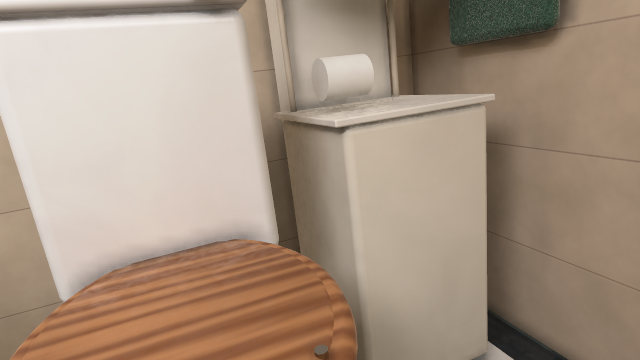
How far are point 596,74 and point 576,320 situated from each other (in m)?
0.65

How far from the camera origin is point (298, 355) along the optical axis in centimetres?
41.7

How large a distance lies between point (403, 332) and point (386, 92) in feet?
2.42

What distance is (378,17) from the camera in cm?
120.3

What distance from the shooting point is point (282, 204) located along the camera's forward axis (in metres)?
1.37

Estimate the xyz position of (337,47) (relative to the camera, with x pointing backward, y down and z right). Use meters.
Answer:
(-1.169, -0.404, 0.053)

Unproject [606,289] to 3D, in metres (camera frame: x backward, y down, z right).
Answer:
(-0.951, 0.272, 0.711)

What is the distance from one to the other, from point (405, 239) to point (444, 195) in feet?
0.48

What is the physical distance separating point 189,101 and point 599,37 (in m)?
0.89

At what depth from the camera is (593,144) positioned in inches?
35.76

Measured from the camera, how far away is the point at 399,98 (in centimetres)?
115.6

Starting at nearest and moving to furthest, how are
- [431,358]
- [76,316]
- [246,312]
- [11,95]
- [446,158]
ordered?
[246,312] < [76,316] < [11,95] < [446,158] < [431,358]

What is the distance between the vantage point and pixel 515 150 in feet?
3.65

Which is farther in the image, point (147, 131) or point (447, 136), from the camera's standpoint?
point (447, 136)

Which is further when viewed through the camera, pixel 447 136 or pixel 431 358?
pixel 431 358

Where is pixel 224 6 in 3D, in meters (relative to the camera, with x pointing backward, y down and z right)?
(-0.703, -0.319, -0.175)

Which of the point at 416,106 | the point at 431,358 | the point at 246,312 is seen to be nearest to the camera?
the point at 246,312

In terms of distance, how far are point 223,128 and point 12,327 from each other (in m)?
0.96

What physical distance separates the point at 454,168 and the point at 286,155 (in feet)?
1.98

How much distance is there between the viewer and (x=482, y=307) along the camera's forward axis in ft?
3.51

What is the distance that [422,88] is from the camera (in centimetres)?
144.0

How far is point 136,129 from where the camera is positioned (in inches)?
26.30

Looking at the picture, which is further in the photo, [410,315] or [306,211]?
[306,211]
